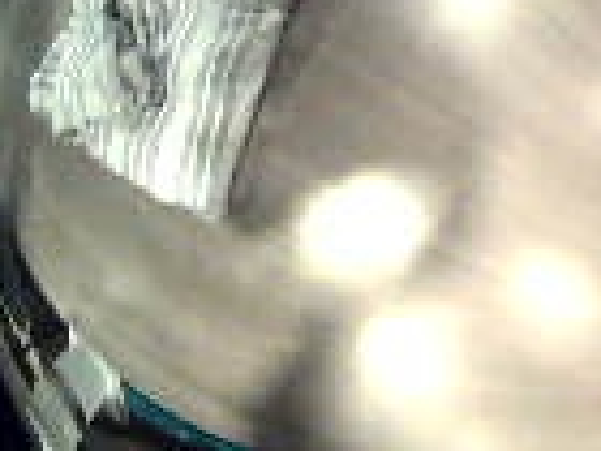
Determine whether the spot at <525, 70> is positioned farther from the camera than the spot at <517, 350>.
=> No
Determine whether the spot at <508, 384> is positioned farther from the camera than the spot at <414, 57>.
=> Yes
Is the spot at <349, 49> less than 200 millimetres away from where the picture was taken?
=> No
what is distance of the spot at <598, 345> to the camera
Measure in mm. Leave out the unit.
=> 287
